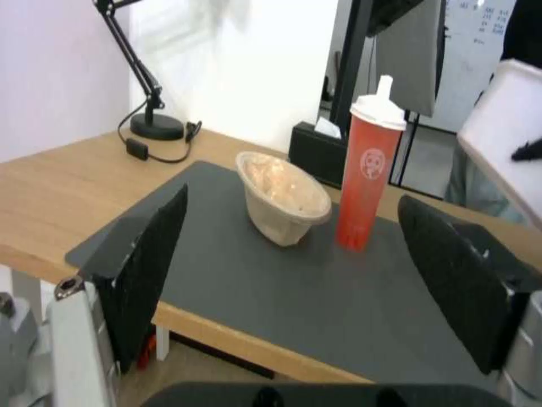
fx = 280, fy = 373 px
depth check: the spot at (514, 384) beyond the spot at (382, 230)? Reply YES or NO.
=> NO
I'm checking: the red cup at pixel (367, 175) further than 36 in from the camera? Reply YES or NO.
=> NO
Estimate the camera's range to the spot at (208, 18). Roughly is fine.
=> 35 in
